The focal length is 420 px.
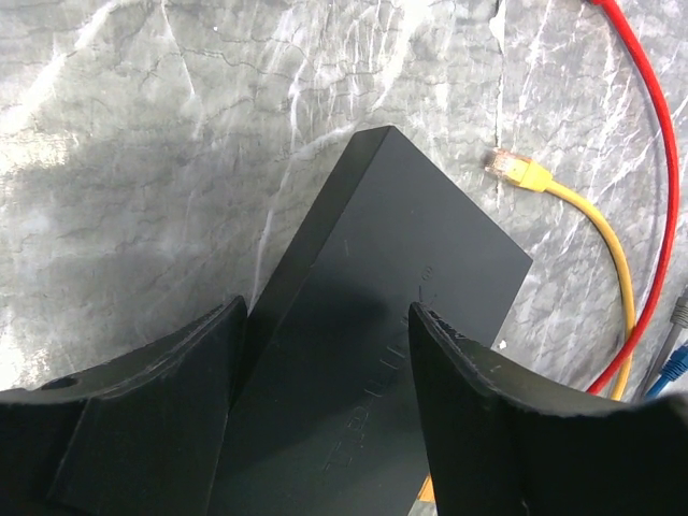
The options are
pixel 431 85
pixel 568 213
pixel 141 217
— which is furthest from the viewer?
pixel 568 213

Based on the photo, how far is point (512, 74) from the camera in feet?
0.67

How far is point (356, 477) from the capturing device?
0.521 feet

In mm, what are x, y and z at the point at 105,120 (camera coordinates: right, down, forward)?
(-71, -42, 124)

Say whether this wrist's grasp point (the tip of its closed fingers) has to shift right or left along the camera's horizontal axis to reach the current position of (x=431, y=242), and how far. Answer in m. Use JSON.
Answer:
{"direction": "right", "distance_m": 0.040}

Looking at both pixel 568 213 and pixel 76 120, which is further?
pixel 568 213

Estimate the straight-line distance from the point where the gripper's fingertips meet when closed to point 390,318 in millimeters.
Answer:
24

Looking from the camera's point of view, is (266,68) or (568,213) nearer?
(266,68)

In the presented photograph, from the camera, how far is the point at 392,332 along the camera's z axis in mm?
156

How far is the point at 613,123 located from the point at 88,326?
0.959 feet

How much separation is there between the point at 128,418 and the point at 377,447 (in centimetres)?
11.3

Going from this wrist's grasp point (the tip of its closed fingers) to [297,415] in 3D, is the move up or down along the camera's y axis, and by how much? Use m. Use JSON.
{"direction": "down", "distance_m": 0.034}

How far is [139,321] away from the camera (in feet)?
0.45

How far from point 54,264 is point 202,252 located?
0.141 feet

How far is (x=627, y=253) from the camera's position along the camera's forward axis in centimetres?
28.3

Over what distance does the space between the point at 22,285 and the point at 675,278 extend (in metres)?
0.41

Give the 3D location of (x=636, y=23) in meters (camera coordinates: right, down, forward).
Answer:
(0.176, -0.142, 0.250)

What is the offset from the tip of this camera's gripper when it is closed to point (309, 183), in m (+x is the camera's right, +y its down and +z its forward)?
(-0.007, -0.047, 0.011)

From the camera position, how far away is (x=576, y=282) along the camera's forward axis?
0.849 feet

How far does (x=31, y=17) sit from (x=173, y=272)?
3.14 inches

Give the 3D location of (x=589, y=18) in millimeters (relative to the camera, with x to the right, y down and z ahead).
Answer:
(135, -132, 228)

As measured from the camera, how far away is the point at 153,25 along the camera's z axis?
0.415 feet

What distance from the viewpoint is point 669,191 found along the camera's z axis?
299 millimetres

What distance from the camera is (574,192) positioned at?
9.42 inches

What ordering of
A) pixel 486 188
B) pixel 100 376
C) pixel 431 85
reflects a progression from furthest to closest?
pixel 486 188 > pixel 431 85 > pixel 100 376

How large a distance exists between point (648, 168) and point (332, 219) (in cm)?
25.7

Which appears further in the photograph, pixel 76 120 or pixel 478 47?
pixel 478 47
